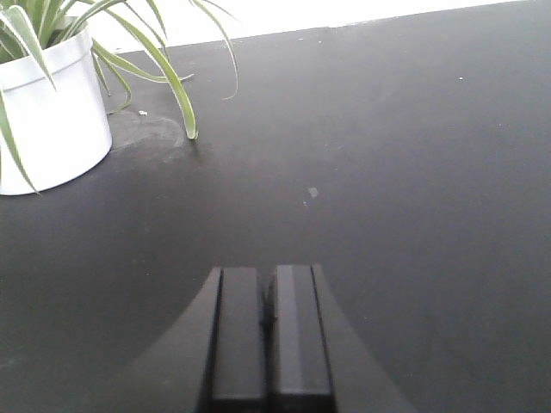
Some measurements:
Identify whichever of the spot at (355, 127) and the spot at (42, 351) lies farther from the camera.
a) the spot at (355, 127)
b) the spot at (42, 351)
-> a
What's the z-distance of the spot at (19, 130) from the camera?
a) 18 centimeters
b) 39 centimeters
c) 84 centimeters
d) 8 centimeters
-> b
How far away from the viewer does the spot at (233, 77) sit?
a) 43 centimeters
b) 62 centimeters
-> b
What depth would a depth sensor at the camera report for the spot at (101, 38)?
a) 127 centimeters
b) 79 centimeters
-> b
